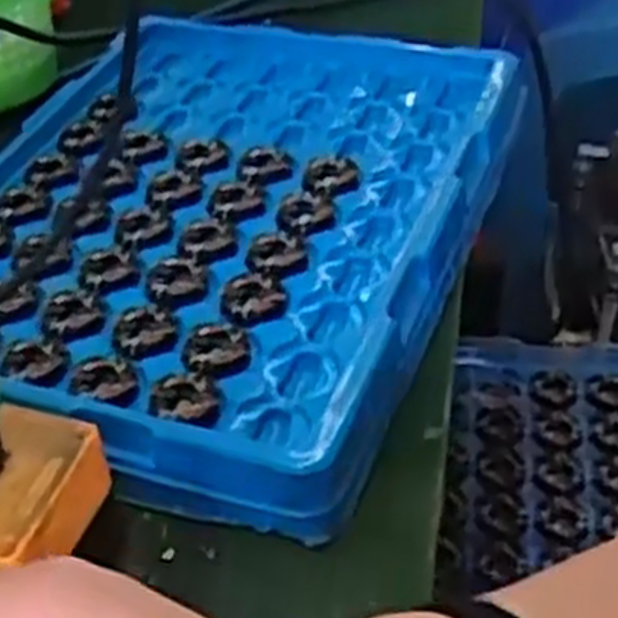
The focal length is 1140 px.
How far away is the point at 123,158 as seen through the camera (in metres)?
0.655

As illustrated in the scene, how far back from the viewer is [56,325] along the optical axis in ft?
1.773

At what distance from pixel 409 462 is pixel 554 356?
1.232ft

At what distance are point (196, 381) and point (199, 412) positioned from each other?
0.017 meters

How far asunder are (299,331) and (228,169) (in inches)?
5.50

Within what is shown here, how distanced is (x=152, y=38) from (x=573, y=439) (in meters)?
0.398

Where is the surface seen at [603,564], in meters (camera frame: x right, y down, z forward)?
(0.098, 0.085, 0.397)

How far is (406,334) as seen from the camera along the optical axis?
1.747 ft

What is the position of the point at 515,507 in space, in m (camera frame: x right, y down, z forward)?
(0.133, 0.129, 0.765)

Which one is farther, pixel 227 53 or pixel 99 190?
pixel 227 53

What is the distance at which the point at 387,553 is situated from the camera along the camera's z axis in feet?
1.586

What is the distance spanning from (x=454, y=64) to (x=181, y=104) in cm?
17.4

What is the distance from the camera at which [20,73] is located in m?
0.737

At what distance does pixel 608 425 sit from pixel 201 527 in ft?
1.369

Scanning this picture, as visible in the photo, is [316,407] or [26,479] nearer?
[26,479]

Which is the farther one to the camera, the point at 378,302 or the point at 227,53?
the point at 227,53

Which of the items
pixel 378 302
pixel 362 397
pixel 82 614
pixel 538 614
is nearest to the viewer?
pixel 82 614

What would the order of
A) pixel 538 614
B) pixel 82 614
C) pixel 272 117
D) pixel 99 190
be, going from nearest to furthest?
pixel 82 614
pixel 538 614
pixel 99 190
pixel 272 117

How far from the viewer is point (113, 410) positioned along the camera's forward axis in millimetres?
485

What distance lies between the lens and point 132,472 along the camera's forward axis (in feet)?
1.597

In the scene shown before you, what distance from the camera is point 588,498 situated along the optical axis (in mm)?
773

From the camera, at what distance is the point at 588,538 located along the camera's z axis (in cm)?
74.6

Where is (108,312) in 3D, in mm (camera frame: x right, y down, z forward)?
(-98, 2, 546)
